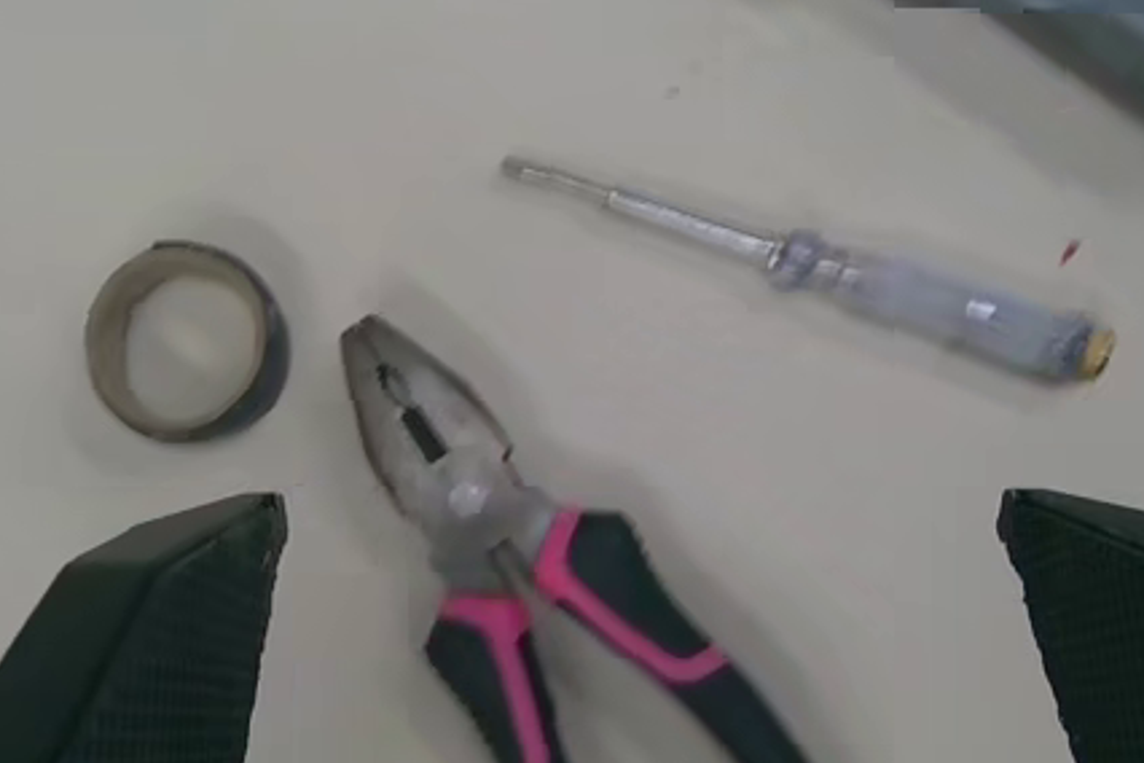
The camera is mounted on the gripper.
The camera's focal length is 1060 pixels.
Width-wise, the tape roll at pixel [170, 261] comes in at 4.0 cm.
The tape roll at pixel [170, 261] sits 21.8 cm from the camera.
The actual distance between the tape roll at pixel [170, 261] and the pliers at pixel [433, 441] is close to 6.8 cm.
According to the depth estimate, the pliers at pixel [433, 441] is 20.7 cm from the camera.
